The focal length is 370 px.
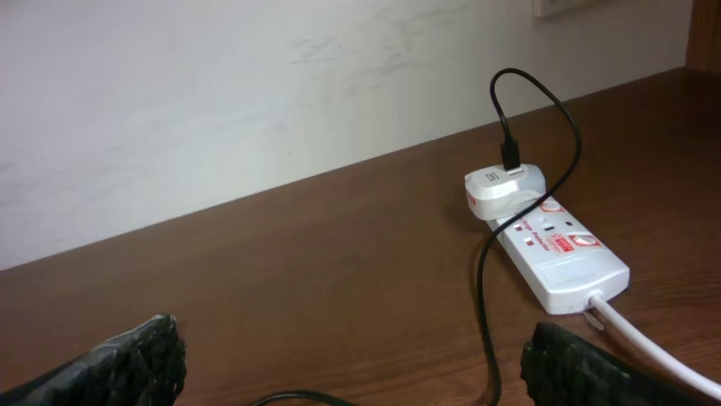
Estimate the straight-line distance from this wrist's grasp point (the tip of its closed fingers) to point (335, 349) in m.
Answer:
0.232

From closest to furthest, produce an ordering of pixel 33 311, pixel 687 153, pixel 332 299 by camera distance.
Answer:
pixel 332 299 < pixel 687 153 < pixel 33 311

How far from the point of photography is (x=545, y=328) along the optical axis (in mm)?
87

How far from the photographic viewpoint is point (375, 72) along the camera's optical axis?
1.848 feet

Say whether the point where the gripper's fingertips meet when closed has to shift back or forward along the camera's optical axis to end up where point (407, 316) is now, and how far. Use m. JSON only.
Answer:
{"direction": "forward", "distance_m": 0.221}

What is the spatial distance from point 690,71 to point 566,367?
0.728 m

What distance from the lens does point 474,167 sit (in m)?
0.505

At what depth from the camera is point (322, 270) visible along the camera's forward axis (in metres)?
0.407

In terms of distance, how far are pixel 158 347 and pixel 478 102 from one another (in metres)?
0.600

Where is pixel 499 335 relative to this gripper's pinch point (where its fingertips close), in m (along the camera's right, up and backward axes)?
(0.108, -0.066, -0.180)

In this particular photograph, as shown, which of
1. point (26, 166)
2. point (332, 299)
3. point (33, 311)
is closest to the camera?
point (332, 299)

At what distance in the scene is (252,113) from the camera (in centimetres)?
57.8

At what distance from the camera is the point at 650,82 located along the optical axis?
57.4cm

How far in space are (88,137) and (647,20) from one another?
88.8cm

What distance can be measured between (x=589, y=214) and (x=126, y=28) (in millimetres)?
630

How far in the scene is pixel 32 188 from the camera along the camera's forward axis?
23.89 inches

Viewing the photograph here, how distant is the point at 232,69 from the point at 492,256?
0.448 meters

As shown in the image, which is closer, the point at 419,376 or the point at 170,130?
the point at 419,376

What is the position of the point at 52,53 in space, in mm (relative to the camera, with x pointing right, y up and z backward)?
(-435, 212, -517)

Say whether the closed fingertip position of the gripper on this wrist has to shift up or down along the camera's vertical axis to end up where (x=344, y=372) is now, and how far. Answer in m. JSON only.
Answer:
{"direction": "down", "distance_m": 0.099}

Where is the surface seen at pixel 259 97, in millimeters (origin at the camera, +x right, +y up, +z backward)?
(-152, 162, -568)

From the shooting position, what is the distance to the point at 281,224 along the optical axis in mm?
521

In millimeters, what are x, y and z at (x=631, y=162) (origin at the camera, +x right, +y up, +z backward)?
(313, 44, -413)

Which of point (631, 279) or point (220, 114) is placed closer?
point (631, 279)

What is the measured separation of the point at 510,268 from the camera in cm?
32.9

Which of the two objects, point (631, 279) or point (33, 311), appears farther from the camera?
point (33, 311)

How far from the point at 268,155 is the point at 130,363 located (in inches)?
22.02
